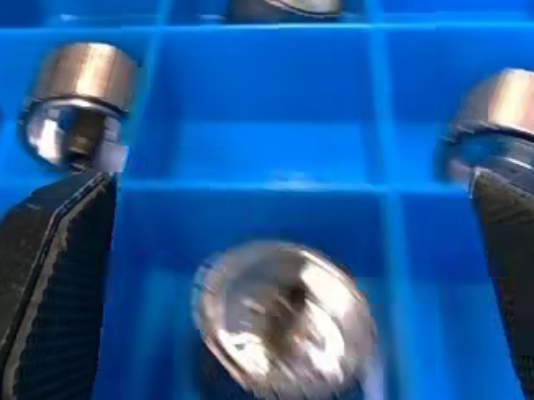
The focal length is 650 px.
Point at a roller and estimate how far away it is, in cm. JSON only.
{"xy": [285, 320], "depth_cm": 12.2}
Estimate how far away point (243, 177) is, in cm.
16.5
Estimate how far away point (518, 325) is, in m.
0.087
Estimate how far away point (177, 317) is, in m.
0.141
